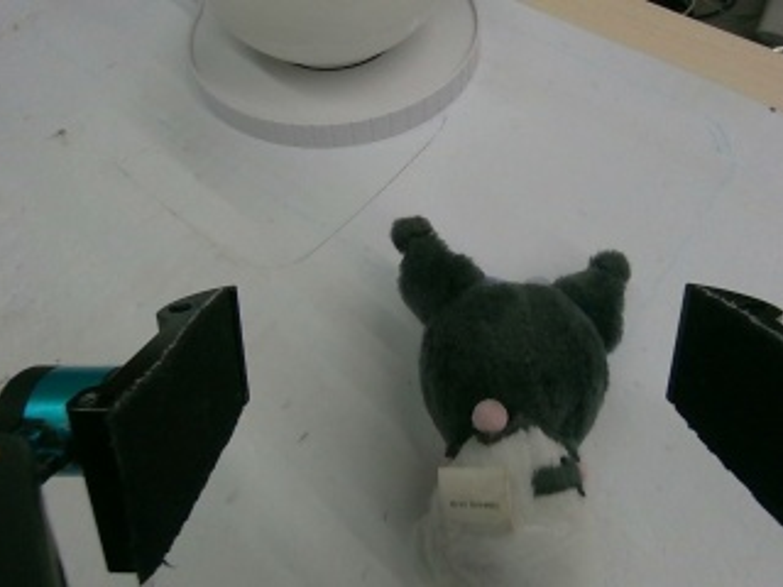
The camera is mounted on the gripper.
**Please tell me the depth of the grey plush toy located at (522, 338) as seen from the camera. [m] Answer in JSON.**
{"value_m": 0.159}

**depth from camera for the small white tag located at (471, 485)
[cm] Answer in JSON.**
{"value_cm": 13.2}

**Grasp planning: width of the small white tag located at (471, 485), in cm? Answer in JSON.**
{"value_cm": 1.7}

